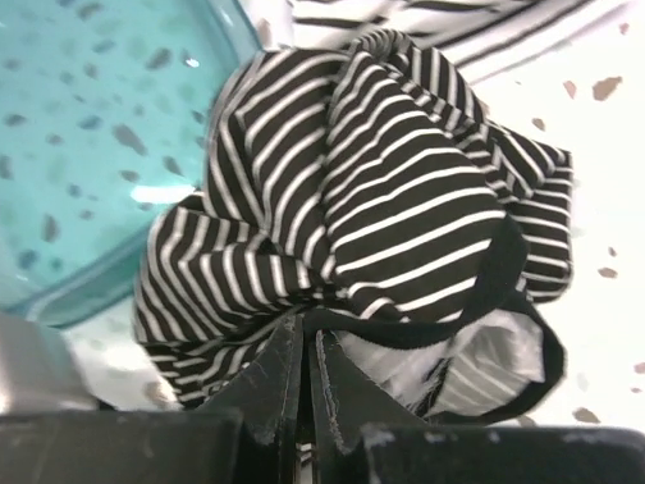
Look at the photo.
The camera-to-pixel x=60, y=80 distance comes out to 14 in.
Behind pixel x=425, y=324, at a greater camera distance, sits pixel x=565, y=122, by 6 in.
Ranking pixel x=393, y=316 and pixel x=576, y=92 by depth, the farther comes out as pixel x=576, y=92.
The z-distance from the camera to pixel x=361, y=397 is 3 in.
